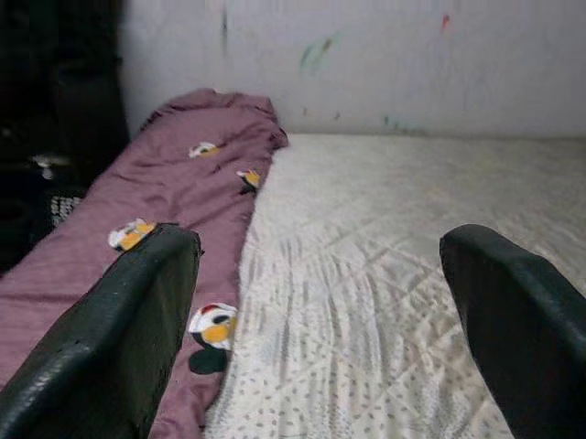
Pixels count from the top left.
(1) Is it the bare quilted mattress @ <384, 274> or the mauve blanket @ <164, 197> that's farther from the camera?
Solution: mauve blanket
(2) Work out how far pixel <350, 291> is from the camera's viewpoint. Measure in cm. Number only.
Solution: 64.1
(3) Which is further into the scene, pixel <499, 215> or pixel <59, 276>?
Solution: pixel <499, 215>
(4) Measure how far the bare quilted mattress @ <384, 274> and pixel <59, 276> are from each other. Measure in cm. Number only.
Solution: 57.3
(5) Please tell me the depth of pixel <59, 187> as seen from the camera. Measure in cm. Number only.
Solution: 110.3
(6) How far off is pixel <94, 218> from whoever took this picture, in cm? Number only.
Solution: 80.8
(7) Depth check: is pixel <357, 358> in front of pixel <285, 177> from the camera's point of view?
Solution: Yes.
